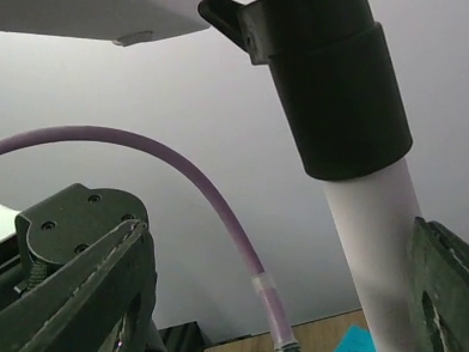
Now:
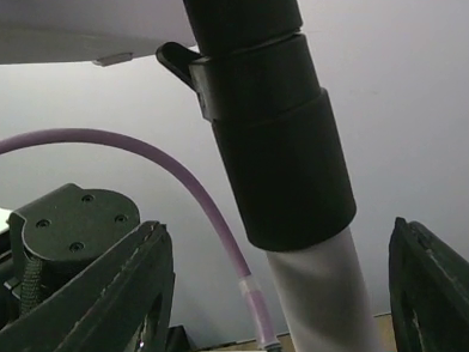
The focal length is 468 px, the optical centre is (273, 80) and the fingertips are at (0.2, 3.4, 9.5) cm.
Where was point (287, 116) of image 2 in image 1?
[343, 44]
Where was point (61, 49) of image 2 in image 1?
[95, 16]
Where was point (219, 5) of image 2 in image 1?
out of view
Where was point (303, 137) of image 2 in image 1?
[361, 69]
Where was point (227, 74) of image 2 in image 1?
[285, 5]
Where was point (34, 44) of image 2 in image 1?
[74, 6]
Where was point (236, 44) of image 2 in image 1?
out of view
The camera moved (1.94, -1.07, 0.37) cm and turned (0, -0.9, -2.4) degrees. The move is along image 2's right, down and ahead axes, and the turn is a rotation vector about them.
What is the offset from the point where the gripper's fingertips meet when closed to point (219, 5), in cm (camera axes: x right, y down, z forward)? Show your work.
In image 1: out of view, so can't triangulate
Depth ≈ 8.6 cm
Right of the camera = (x - centre x) × depth / focal length = (219 - 273) × 8.6 / 468 = -1.0 cm
Down from the camera = (y - centre y) × depth / focal length = (5 - 80) × 8.6 / 468 = -1.4 cm
Offset = (right, down, depth) - fingertips = (-1.0, -1.4, 8.6) - (0.2, 3.4, 9.5) = (-1.2, -4.8, -0.9) cm
Between the fingers? no
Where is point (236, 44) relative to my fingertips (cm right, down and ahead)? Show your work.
In image 1: out of view, so can't triangulate
Depth ≈ 8.6 cm
Right of the camera = (x - centre x) × depth / focal length = (236 - 273) × 8.6 / 468 = -0.7 cm
Down from the camera = (y - centre y) × depth / focal length = (44 - 80) × 8.6 / 468 = -0.7 cm
Offset = (right, down, depth) - fingertips = (-0.7, -0.7, 8.6) - (0.2, 3.4, 9.5) = (-0.9, -4.1, -0.9) cm
Between the fingers? no
